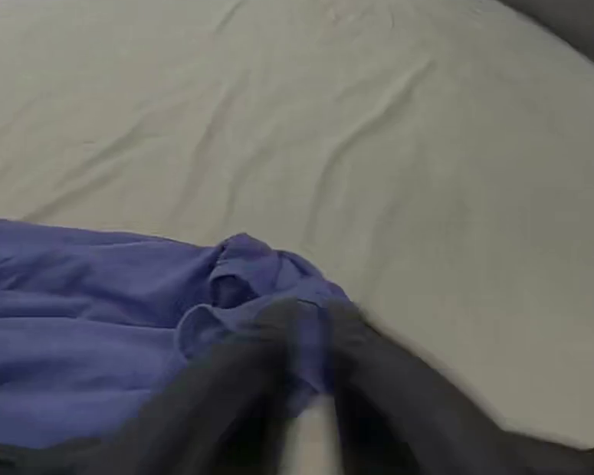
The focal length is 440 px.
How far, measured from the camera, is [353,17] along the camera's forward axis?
2.670ft

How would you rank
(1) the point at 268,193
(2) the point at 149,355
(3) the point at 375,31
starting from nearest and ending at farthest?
(2) the point at 149,355
(1) the point at 268,193
(3) the point at 375,31

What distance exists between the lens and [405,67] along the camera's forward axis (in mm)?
641

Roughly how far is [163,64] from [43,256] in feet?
1.38

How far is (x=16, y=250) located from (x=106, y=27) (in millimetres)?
637

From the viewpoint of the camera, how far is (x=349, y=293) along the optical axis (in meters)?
0.35

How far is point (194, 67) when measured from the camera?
633mm

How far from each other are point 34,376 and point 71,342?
36 millimetres

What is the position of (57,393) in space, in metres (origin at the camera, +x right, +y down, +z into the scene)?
(-0.148, 0.106, 0.246)

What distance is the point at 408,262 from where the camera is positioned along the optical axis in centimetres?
37.7

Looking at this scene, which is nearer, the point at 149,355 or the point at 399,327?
the point at 149,355

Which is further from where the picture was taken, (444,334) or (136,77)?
(136,77)

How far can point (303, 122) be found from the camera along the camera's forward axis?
524mm

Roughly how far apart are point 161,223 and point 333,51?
44.6 centimetres

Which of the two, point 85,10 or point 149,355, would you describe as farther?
point 85,10

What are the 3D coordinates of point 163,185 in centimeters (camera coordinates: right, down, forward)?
(-13.9, -5.1, 44.3)

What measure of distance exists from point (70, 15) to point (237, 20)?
43.2cm

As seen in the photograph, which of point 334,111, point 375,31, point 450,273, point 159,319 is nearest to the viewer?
point 159,319

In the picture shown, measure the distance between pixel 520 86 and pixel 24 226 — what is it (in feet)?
2.27

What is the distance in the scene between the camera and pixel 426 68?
64.2 centimetres

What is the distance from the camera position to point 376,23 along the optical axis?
78.3cm

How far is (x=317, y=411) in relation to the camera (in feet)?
0.93

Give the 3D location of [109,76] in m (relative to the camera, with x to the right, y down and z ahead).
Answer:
(-0.298, -0.238, 0.611)
